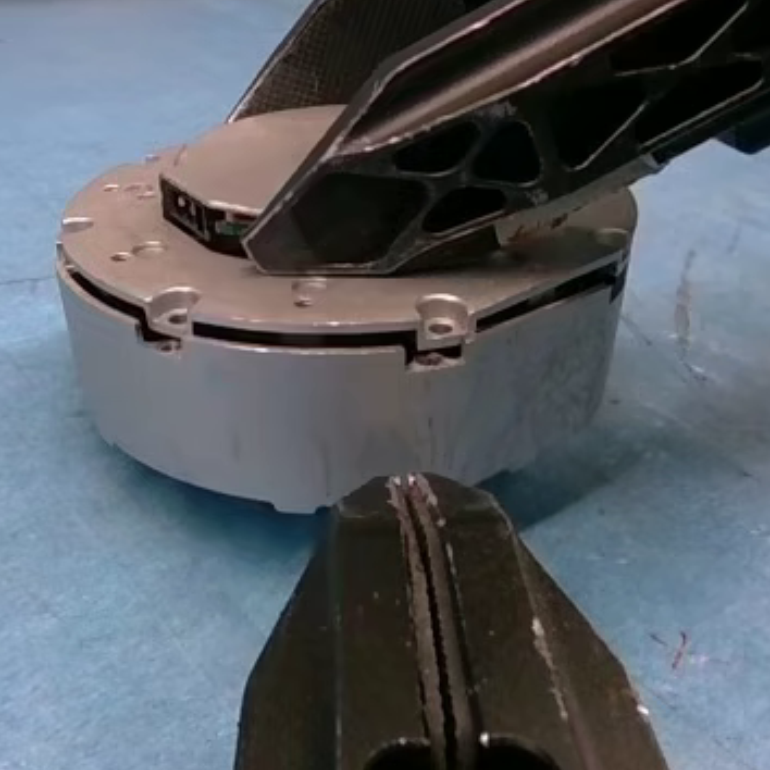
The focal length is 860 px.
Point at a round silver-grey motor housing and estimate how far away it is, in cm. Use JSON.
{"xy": [286, 392], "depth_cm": 11.1}
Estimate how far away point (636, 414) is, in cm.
17.5
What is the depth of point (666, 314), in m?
0.214
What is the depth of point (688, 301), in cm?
22.2
